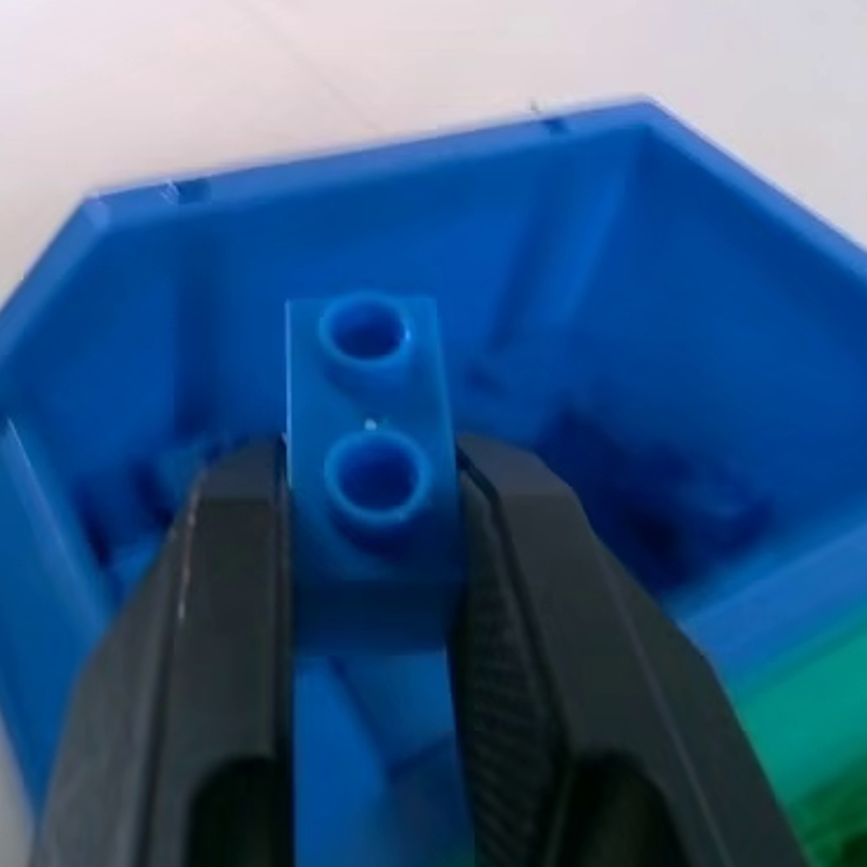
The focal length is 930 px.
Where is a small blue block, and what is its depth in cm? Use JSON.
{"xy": [379, 546], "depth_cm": 7.9}
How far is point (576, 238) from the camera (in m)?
0.229
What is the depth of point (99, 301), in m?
0.164
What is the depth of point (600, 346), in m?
0.239
